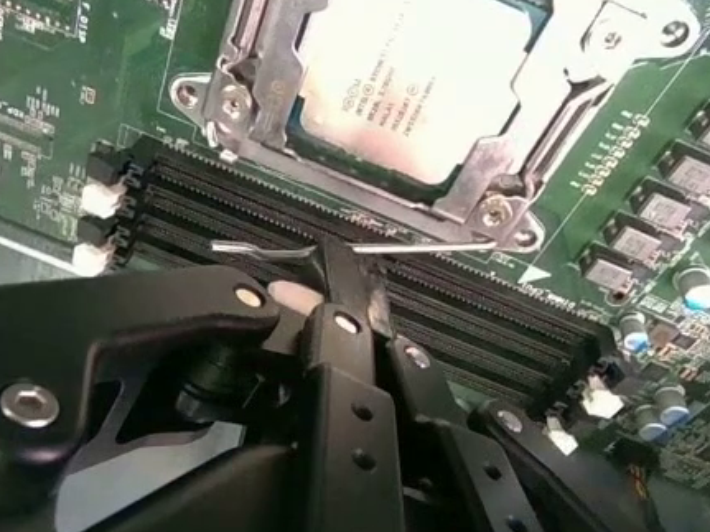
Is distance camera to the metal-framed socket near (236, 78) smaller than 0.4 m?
yes
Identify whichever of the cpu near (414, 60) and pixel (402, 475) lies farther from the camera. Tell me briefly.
The cpu near (414, 60), I'd say.
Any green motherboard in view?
yes
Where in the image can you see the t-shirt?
I can't see the t-shirt here.
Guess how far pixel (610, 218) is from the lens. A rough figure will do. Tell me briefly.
Its depth is about 0.17 m.
